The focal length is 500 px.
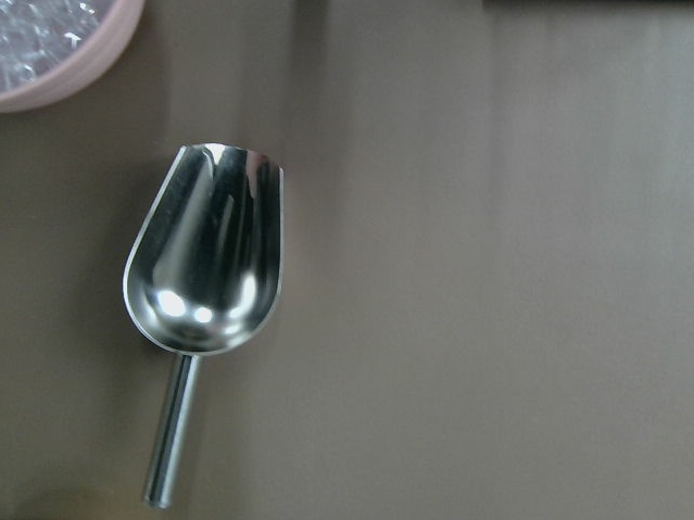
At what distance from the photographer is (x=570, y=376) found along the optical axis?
0.40m

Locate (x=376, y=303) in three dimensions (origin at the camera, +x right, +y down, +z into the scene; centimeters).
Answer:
(2.2, 3.3, 38.0)

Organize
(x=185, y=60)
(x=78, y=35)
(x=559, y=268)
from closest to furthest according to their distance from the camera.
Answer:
(x=78, y=35) < (x=185, y=60) < (x=559, y=268)

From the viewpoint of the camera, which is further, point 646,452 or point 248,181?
point 646,452

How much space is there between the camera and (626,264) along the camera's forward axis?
1.321ft

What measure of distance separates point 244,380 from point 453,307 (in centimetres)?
16.6

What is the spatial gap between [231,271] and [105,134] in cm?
13.7

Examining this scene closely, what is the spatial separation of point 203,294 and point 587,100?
33.0cm

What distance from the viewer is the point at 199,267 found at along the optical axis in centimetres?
33.7

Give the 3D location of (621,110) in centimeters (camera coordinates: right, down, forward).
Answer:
(22.1, -12.1, 40.2)

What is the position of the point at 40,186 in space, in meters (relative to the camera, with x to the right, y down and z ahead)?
(-0.216, -0.052, 0.353)

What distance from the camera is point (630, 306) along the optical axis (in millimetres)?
403

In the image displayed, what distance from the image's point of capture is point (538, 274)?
15.52 inches

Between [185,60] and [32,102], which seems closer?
[32,102]

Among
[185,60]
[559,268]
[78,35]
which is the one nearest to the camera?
[78,35]

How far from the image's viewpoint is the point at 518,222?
392 millimetres

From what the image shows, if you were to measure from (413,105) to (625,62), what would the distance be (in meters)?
0.18

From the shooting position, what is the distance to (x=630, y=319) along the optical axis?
1.322 feet

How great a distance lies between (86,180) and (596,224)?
0.39 metres

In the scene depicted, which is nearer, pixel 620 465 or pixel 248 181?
pixel 248 181

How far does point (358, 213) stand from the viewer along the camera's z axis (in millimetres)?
378

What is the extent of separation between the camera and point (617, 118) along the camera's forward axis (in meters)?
0.40

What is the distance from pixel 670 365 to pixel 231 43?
0.43 m
